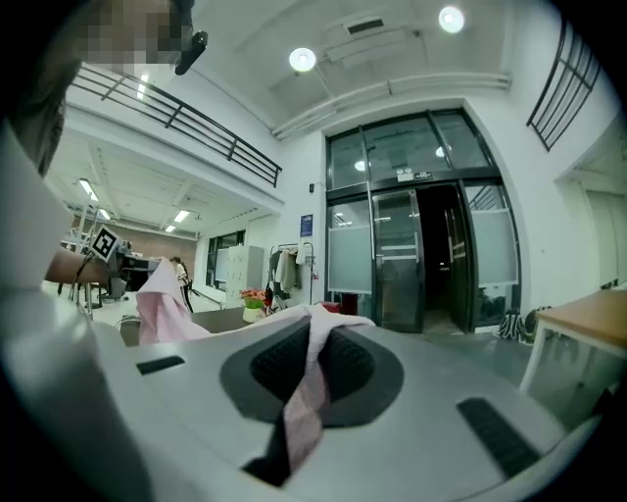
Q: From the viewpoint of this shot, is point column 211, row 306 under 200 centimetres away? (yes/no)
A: no
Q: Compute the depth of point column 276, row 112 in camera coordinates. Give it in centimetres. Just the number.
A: 305.8
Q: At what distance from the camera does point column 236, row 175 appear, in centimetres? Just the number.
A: 228.2
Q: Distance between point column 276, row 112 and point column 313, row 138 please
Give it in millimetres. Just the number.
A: 1319
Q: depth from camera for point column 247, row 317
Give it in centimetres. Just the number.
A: 73.1
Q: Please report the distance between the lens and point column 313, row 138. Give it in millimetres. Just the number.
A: 3250
